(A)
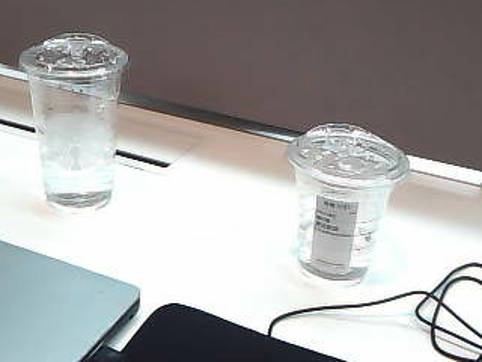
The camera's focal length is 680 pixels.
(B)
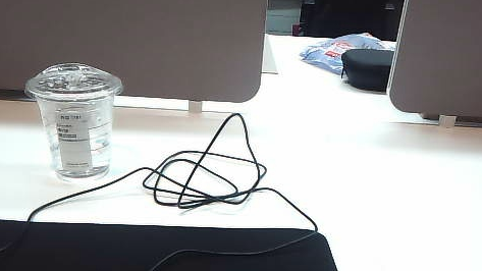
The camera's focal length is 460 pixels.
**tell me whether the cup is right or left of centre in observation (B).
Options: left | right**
left

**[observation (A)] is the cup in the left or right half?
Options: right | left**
right

